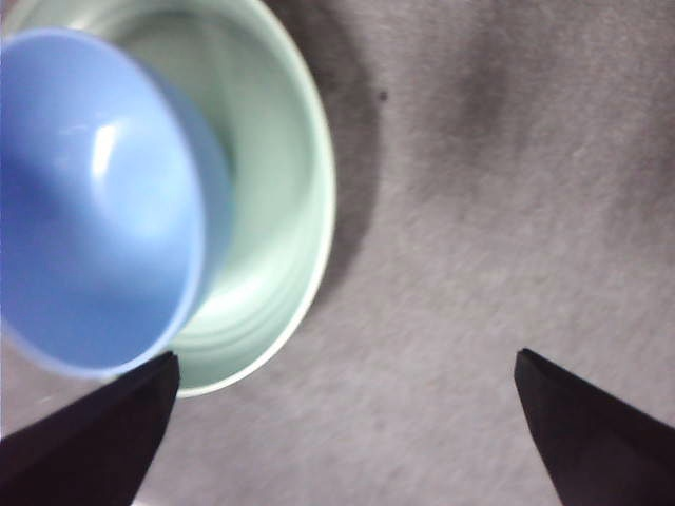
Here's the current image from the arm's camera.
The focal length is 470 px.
**Measure the spot at pixel (529, 231) to the blue bowl @ (91, 201), straight line. In inches, please. Digits only.**
8.2

**Let me know the depth of the spot at pixel (153, 466). In inches, please. Digits only.**
11.1

**Which one's further back, the spot at pixel (529, 231) or the blue bowl @ (91, 201)?**
blue bowl @ (91, 201)

**What's the z-distance of the spot at pixel (58, 178) from the camera (inches)? Digits only.**
9.2

**distance from camera to the spot at pixel (612, 251) (inches)? Digits only.**
7.1

**Is the spot at pixel (654, 190) or is the spot at pixel (179, 401) the farther one from the camera?**
spot at pixel (179, 401)

**In this photo, does the spot at pixel (425, 472) lie less than 6.1 inches from the point the shot was taken from? Return a boolean.**
false

